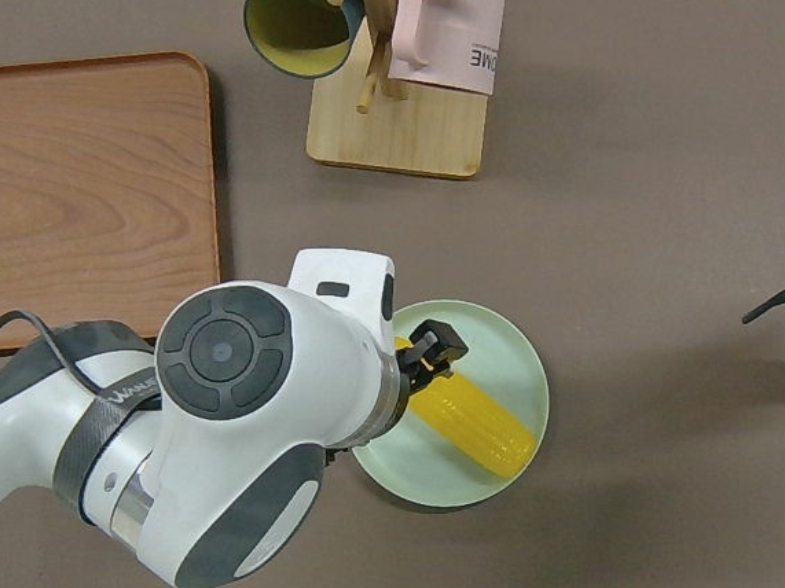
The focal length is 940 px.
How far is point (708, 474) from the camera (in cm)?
84.8
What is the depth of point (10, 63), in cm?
87.5
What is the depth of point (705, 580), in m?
0.840
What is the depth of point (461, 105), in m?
0.866
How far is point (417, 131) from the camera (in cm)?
86.4
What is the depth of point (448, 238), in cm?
87.0
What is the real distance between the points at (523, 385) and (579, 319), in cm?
7.9
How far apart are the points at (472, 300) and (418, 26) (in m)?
0.259
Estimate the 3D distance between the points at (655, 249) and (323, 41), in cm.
34.8
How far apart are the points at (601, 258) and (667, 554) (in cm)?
27.6
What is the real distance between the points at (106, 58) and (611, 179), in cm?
48.5
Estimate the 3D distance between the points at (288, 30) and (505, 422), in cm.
36.3
